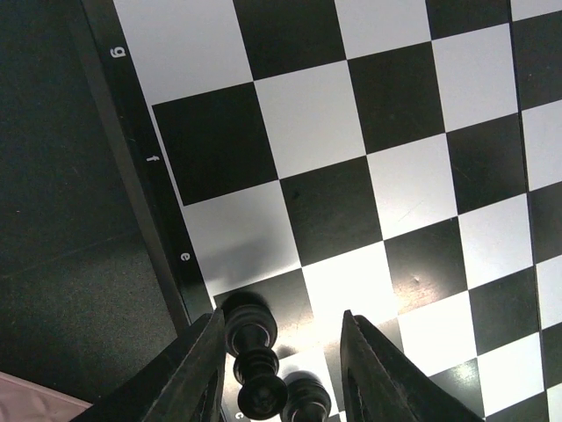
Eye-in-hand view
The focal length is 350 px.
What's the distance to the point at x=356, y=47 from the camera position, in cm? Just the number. 11.1
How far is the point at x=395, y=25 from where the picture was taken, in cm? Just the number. 11.2
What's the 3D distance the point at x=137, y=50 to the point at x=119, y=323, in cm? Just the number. 9.4
